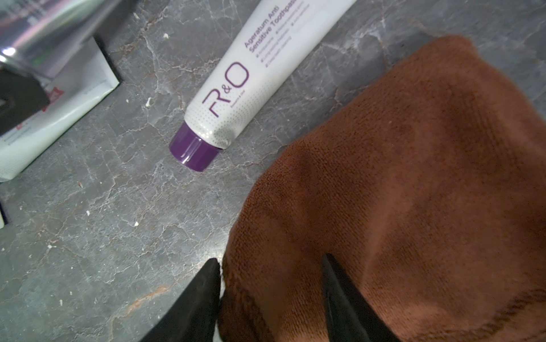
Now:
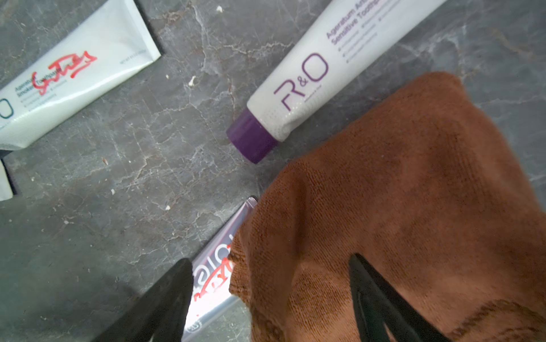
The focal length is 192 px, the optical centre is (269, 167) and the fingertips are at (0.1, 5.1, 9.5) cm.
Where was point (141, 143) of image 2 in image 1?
[109, 164]
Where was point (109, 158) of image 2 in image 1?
[83, 181]
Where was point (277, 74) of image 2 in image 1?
[206, 85]
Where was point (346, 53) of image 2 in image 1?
[264, 58]
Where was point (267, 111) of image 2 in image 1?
[198, 121]
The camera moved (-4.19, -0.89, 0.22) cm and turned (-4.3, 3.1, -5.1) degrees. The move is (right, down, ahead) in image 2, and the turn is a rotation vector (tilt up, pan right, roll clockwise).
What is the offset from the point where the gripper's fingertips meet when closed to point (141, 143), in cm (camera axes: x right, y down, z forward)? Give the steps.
Same point in image 1: (109, 164)
Lens distortion: small
Corrected for the turn = (109, 164) rotated by (4.3, -3.1, 5.1) degrees = (91, 134)
Parallax in x = 91 - 141 = -50 px
Pixels from centre = 91 - 269 = -178 px
Depth = (focal length * move right - pixels from centre * move ahead) / parallax = (192 * (-4.19) - (-178) * 0.22) / (-50) = (-804.48 - (-39.16)) / (-50) = -765.32 / (-50) = 15.3 cm
Right of the camera = (x - centre x) * depth / focal length = (141 - 269) * 15.3 / 192 = -10.2 cm
Down from the camera = (y - centre y) * depth / focal length = (143 - 167) * 15.3 / 192 = -1.9 cm
From the fingertips = (right, down, depth) - fingertips = (-10.2, -1.9, 15.3) - (0.1, 5.1, 9.5) = (-10.3, -7.0, 5.8) cm
Would the fingertips close on that exact spot? no
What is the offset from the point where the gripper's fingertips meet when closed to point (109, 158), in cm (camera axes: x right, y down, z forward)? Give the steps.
Same point in image 1: (83, 181)
Lens distortion: small
Corrected for the turn = (83, 181) rotated by (4.3, -3.1, 5.1) degrees = (62, 149)
Parallax in x = 62 - 109 = -47 px
Pixels from centre = 62 - 269 = -207 px
Depth = (focal length * move right - pixels from centre * move ahead) / parallax = (192 * (-4.19) - (-207) * 0.22) / (-47) = (-804.48 - (-45.54)) / (-47) = -758.94 / (-47) = 16.1 cm
Right of the camera = (x - centre x) * depth / focal length = (109 - 269) * 16.1 / 192 = -13.4 cm
Down from the camera = (y - centre y) * depth / focal length = (158 - 167) * 16.1 / 192 = -0.8 cm
From the fingertips = (right, down, depth) - fingertips = (-13.4, -0.8, 16.1) - (0.1, 5.1, 9.5) = (-13.5, -5.9, 6.6) cm
Would the fingertips close on that exact spot? no
